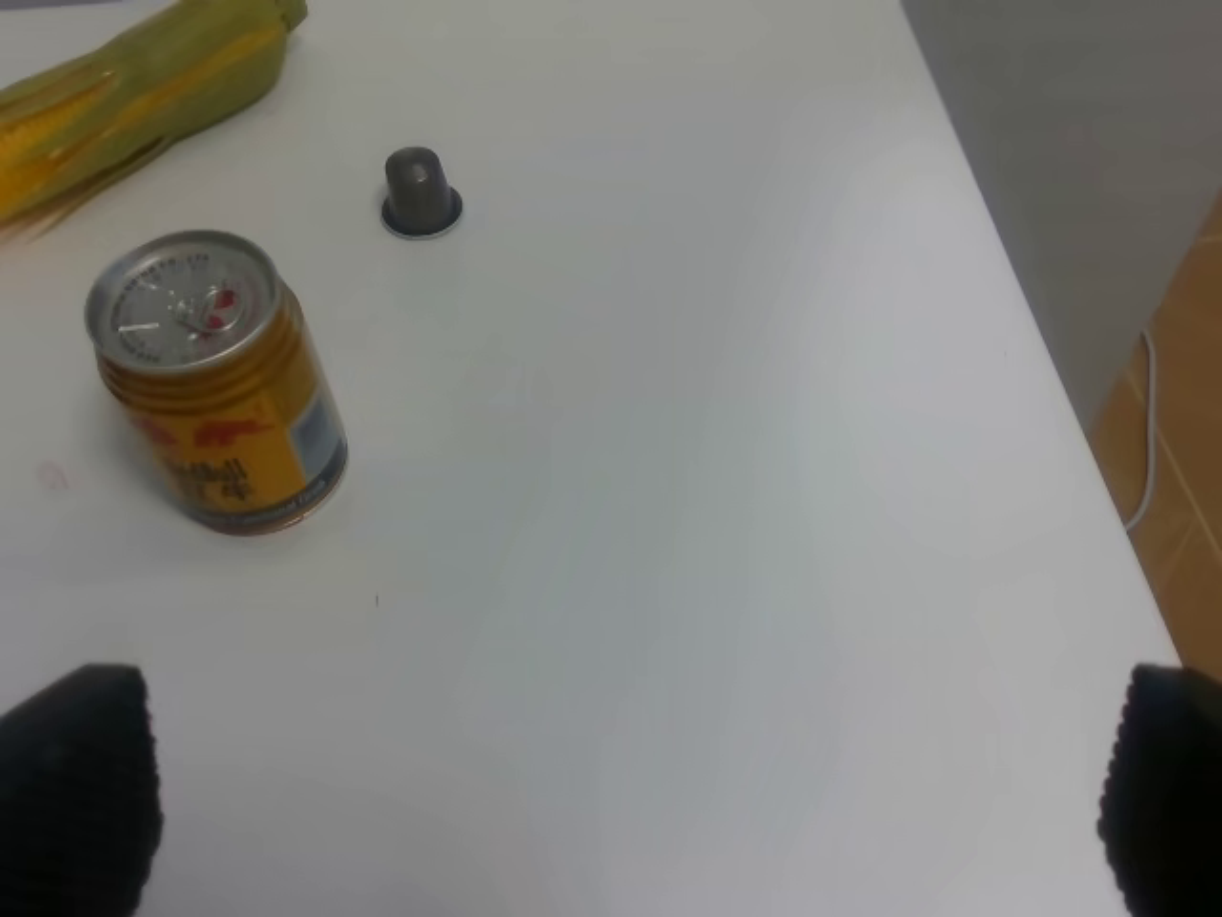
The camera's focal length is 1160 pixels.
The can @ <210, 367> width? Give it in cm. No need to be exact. 6 cm
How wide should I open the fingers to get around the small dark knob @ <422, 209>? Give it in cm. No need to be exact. 3 cm
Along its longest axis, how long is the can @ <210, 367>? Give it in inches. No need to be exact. 4 in
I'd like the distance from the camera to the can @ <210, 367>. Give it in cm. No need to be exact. 36 cm
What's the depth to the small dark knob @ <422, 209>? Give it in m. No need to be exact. 0.51 m
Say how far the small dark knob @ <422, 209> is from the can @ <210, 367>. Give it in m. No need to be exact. 0.18 m
